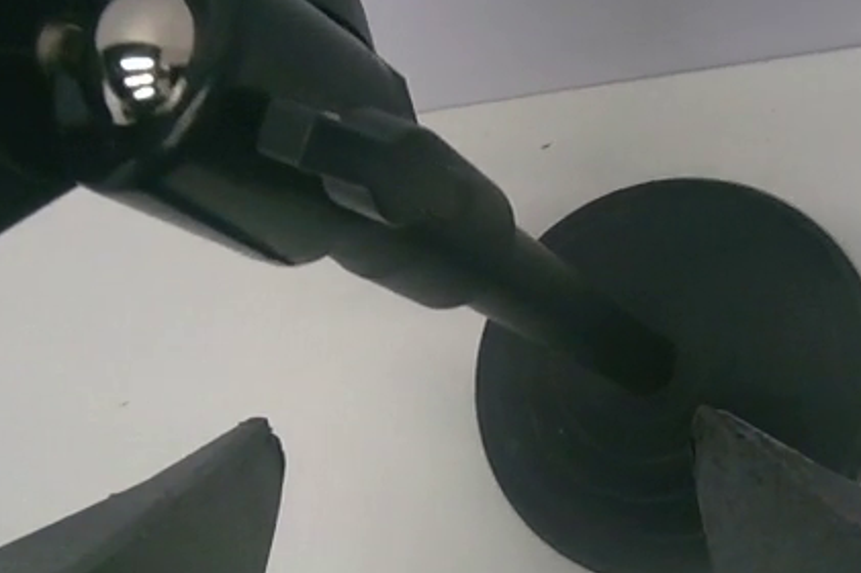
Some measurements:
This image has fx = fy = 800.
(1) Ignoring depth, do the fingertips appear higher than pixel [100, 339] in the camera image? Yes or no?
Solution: No
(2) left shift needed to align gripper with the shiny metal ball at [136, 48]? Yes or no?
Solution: Yes
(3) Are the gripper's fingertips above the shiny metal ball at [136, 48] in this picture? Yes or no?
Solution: No
